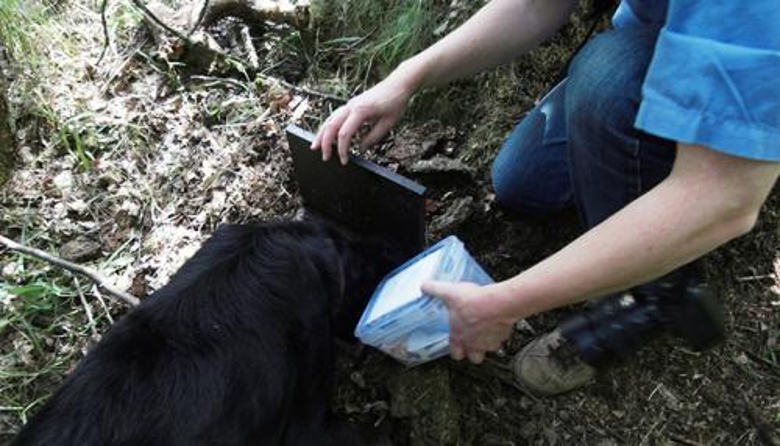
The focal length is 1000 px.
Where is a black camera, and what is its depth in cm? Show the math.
Pixel: (648, 318)
Endpoints: (565, 337), (718, 301)
Span in pixels = sqrt((718 - 565)^2 + (337 - 301)^2) = 157 px
Real span: about 18.9 cm
Depth = focal length * real span / span in pixels = 1000 * 18.9 / 157 = 120.4 cm
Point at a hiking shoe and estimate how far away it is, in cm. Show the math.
Pixel: (551, 367)
Endpoints: (514, 361), (595, 371)
Span in pixels = sqrt((595 - 514)^2 + (371 - 361)^2) = 82 px
Real span: about 11.1 cm
Depth = focal length * real span / span in pixels = 1000 * 11.1 / 82 = 135.4 cm
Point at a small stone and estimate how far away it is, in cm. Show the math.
Pixel: (440, 166)
Endpoints: (411, 166), (473, 170)
Span in pixels = sqrt((473 - 411)^2 + (170 - 166)^2) = 62 px
Real span: about 9.9 cm
Depth = focal length * real span / span in pixels = 1000 * 9.9 / 62 = 159.7 cm
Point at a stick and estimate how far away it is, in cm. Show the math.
Pixel: (301, 89)
Endpoints: (258, 75), (345, 102)
Span in pixels = sqrt((345 - 258)^2 + (102 - 75)^2) = 91 px
Real span: about 16.2 cm
Depth = focal length * real span / span in pixels = 1000 * 16.2 / 91 = 178.0 cm
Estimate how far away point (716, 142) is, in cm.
94.3
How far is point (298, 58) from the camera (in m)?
1.898
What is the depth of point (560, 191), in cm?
151.5
